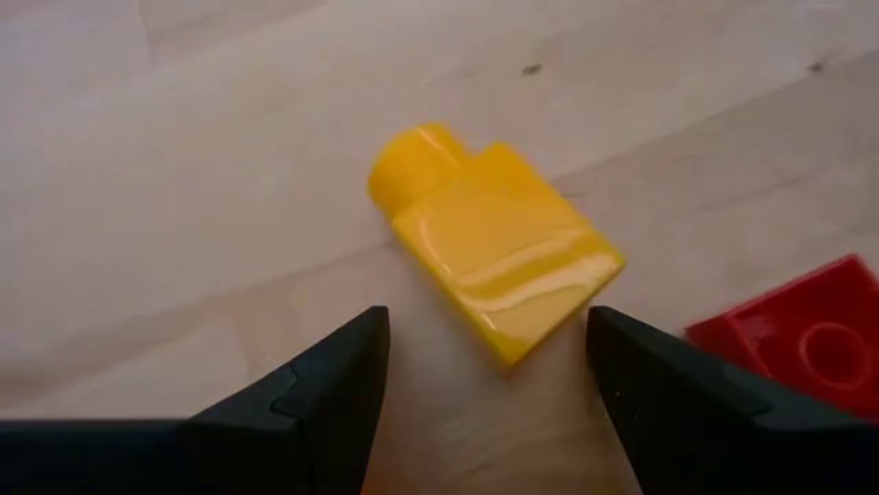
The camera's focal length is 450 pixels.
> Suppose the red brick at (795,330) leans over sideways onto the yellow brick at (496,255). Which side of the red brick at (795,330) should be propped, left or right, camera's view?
left
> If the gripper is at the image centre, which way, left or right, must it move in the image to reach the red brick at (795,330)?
right
